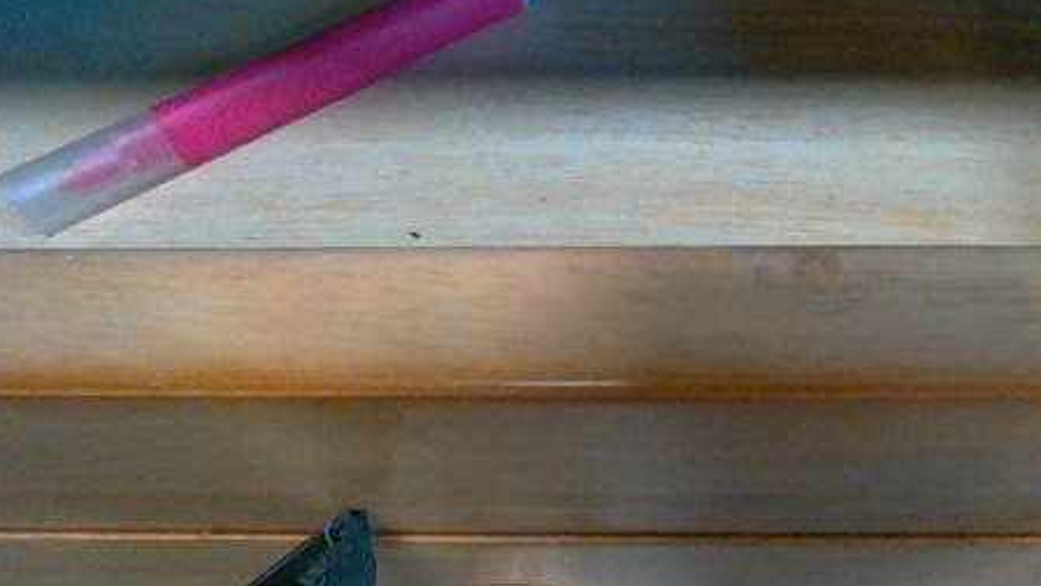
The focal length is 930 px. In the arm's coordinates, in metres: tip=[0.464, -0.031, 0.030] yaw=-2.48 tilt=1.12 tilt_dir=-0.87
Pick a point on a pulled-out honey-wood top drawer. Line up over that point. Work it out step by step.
Pulled-out honey-wood top drawer: pixel (658, 326)
Where the gripper would land: (731, 530)
Error right in the picture ≈ -0.006 m
Error up in the picture ≈ 0.002 m
Picture right, in the arm's axes = (cos(yaw), sin(yaw)) = (cos(-2.48), sin(-2.48)) = (-0.789, -0.614)
Picture up, in the arm's axes = (-sin(yaw), cos(yaw)) = (0.614, -0.789)
Move = error right × picture right + error up × picture up = -0.006 × (-0.789, -0.614) + 0.002 × (0.614, -0.789) = (0.006, 0.002) m
Goal = tip + move = (0.464, -0.031) + (0.006, 0.002) = (0.470, -0.029) m
Length of the move = √(0.006² + 0.002²) = 0.006 m
Lined up already (within 0.02 m)? 0.006 < 0.02, so yes
